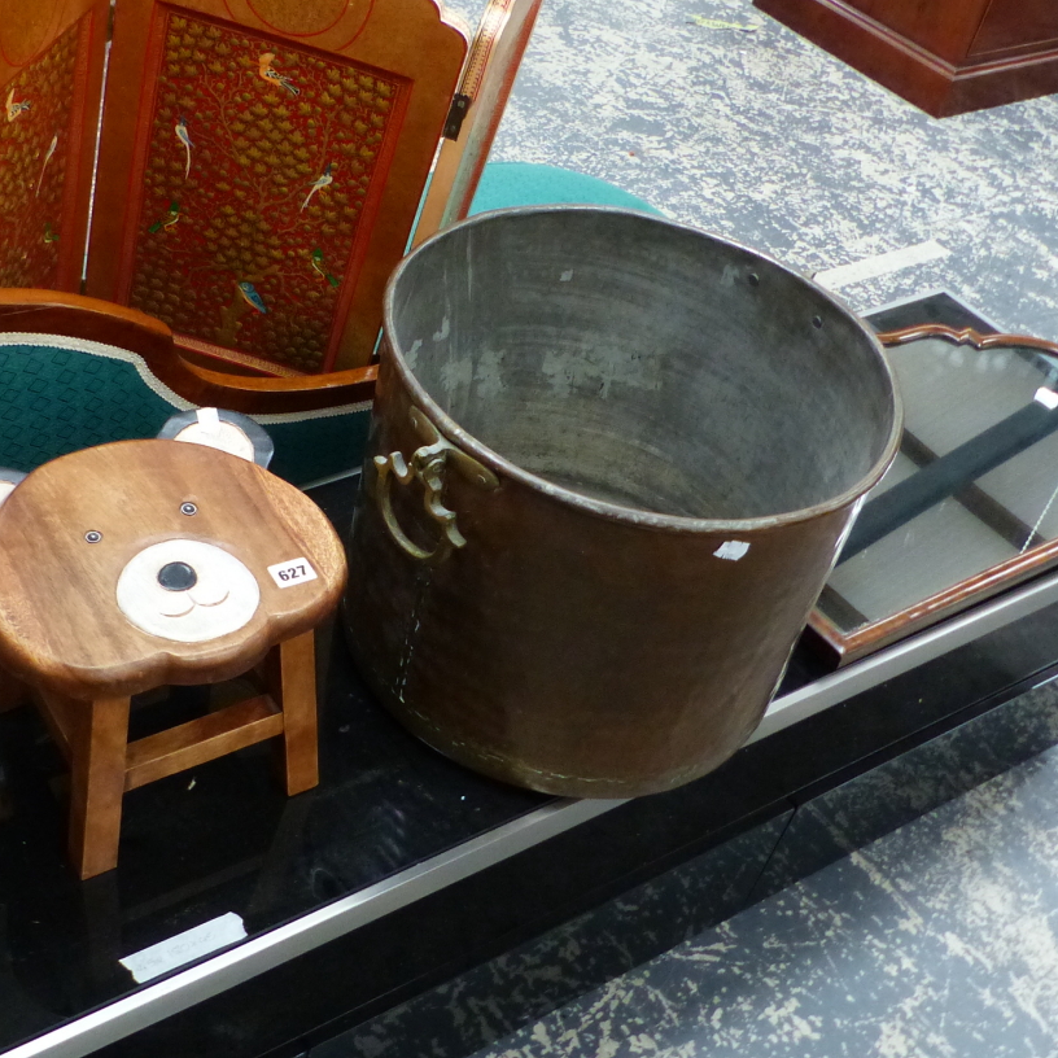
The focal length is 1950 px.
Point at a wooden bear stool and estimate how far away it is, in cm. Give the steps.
Pixel: (154, 615)
Edge pixels: (73, 864), (213, 451)
Size in the image = √((213 - 73)² + (864 - 451)²) = 436 px
Real size ≈ 32.7 cm
Depth = focal length × real size / size in the image = 1950 × 32.7 / 436 = 146.3 cm
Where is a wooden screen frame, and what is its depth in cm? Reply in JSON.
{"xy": [376, 47], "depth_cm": 177.9}
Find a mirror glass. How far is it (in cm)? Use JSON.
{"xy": [973, 473], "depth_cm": 207.3}
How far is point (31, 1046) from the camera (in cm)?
146.1
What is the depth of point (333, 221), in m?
1.909
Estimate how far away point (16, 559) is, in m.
1.438
